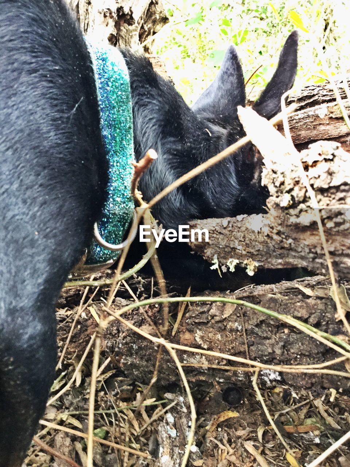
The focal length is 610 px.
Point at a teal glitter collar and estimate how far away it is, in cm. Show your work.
Position in the image: (115, 149)
Opposite edges: (111, 46), (113, 261)
Span in pixels = sqrt((113 - 111)^2 + (261 - 46)^2) = 215 px
Actual span ≈ 19.1 cm
Depth = focal length * actual span / span in pixels = 610 * 19.1 / 215 = 54.2 cm
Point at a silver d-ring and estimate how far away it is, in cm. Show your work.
Position in the image: (120, 245)
Opposite edges: (98, 243), (137, 228)
Span in pixels = sqrt((137 - 98)^2 + (243 - 228)^2) = 42 px
Actual span ≈ 3.7 cm
Depth = focal length * actual span / span in pixels = 610 * 3.7 / 42 = 53.7 cm
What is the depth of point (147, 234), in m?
0.569
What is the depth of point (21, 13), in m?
0.505
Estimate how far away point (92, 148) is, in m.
0.521
